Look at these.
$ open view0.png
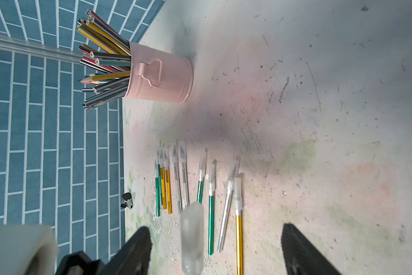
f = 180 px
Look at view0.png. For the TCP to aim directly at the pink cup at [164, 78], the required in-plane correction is 8.6 centimeters to the left and 1.8 centimeters up.
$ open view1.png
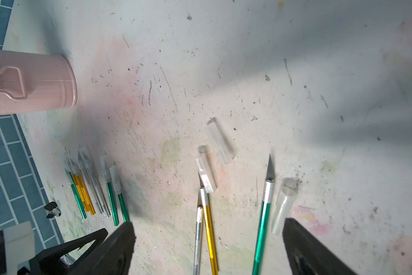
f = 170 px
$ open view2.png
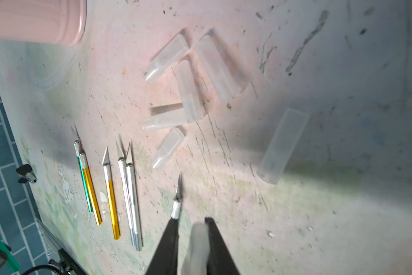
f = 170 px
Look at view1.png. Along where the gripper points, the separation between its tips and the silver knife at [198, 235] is 7.4 centimeters.
